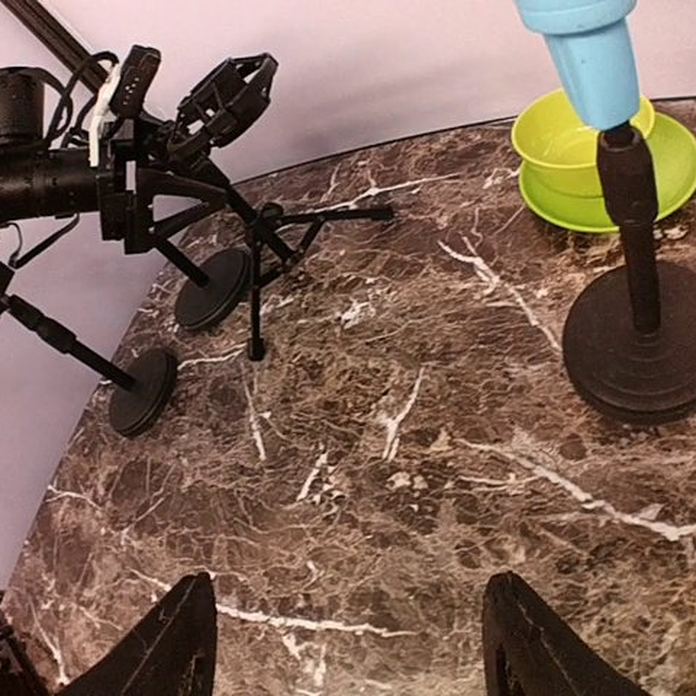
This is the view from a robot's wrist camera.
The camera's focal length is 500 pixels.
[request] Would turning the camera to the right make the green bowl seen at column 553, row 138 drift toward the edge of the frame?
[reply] no
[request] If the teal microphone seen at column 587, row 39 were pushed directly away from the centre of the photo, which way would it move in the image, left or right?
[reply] right
